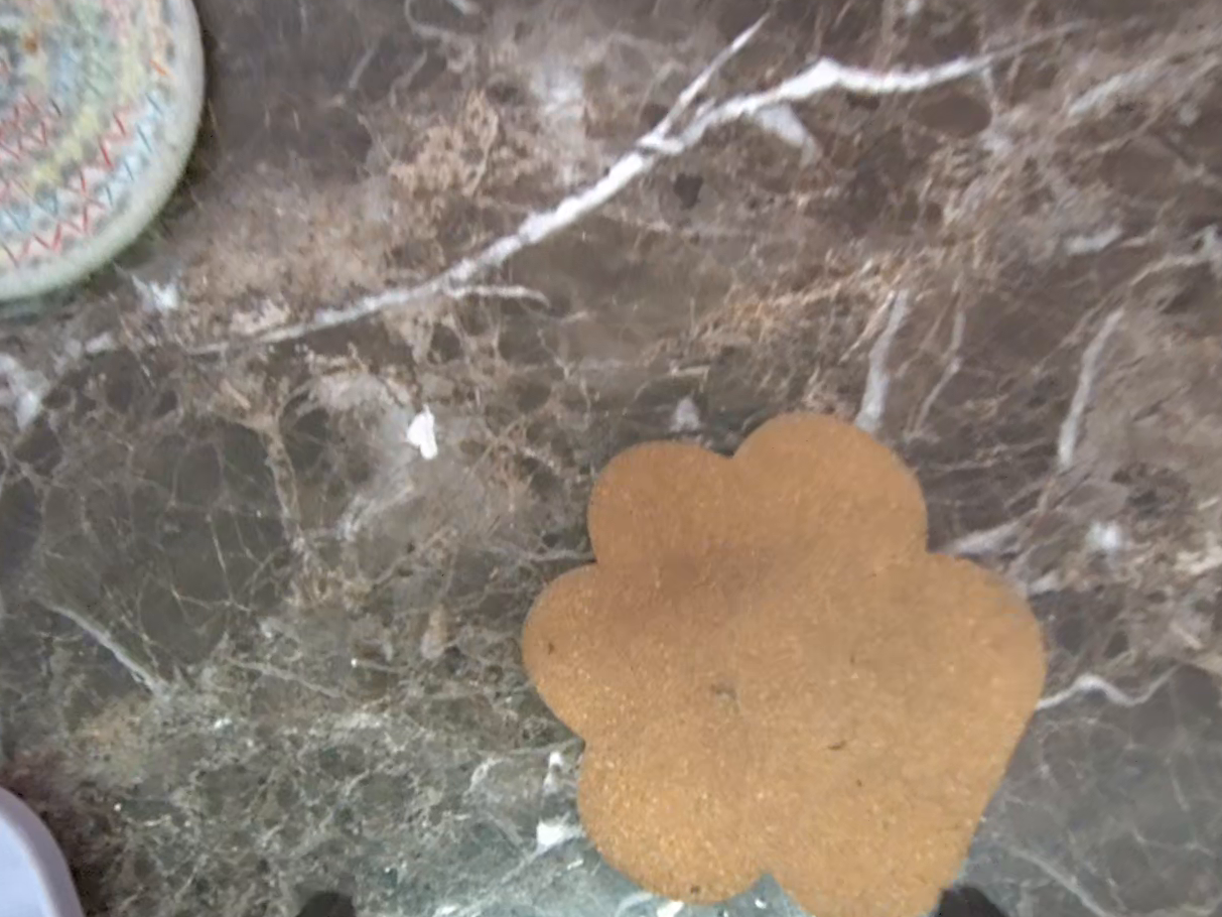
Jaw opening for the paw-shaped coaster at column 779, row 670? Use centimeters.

11.9

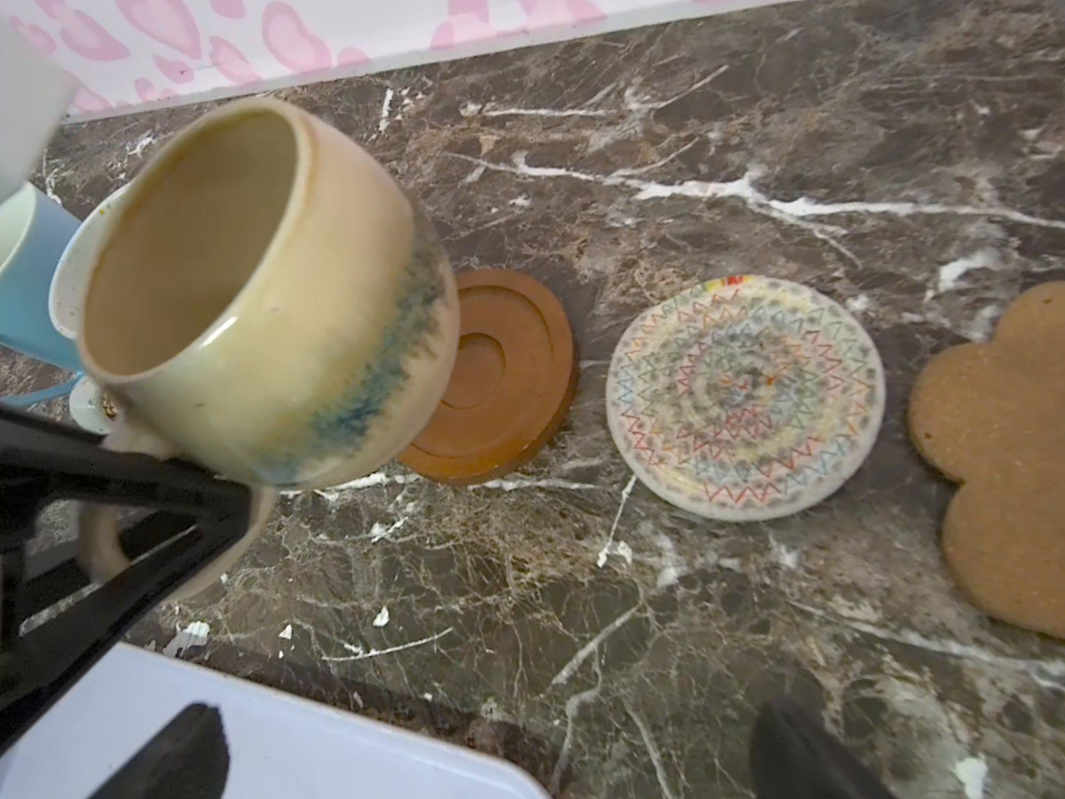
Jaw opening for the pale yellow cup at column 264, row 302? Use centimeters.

11.3

